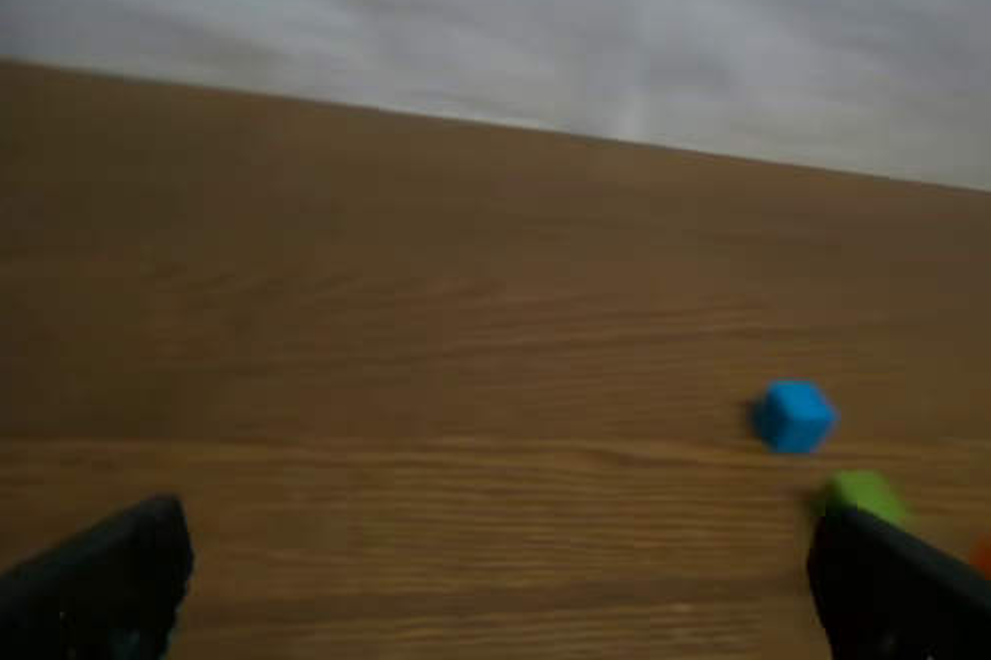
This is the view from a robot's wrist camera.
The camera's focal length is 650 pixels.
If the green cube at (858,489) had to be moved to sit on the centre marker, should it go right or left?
left
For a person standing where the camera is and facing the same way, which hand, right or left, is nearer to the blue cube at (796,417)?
right
